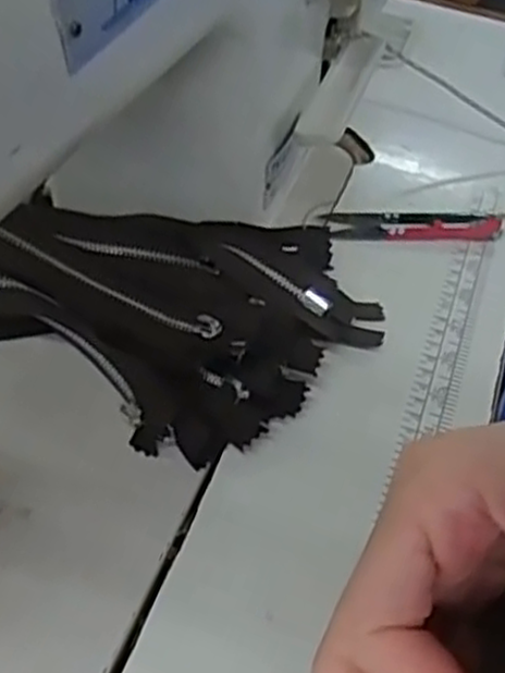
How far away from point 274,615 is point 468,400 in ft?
0.486

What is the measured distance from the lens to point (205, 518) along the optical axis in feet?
1.118

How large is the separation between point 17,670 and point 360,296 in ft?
0.782

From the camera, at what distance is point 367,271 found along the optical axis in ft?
1.461

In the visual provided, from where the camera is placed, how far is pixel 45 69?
0.760 ft

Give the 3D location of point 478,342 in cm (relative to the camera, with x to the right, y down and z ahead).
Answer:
(11.7, 0.3, 42.1)

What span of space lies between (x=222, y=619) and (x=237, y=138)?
0.780 ft

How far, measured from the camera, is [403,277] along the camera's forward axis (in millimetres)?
448

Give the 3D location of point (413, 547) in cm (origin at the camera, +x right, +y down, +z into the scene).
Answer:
(3.4, 4.5, 17.0)

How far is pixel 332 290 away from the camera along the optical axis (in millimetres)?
419

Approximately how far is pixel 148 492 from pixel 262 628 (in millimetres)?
78

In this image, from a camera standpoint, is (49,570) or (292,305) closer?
(49,570)

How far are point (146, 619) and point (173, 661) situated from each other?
0.069 feet

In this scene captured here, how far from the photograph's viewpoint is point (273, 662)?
0.976ft

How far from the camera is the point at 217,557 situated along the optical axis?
329 mm

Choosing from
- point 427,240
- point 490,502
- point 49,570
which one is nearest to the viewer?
point 490,502

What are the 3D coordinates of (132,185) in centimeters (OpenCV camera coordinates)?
(-5.8, -7.3, 42.9)

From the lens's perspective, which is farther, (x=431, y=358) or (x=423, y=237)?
(x=423, y=237)

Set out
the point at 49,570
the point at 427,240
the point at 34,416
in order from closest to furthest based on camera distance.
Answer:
1. the point at 49,570
2. the point at 34,416
3. the point at 427,240

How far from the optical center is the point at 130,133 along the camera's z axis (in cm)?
40.9

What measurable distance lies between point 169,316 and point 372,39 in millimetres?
223

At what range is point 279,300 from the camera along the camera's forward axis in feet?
1.312

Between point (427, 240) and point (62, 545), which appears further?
point (427, 240)
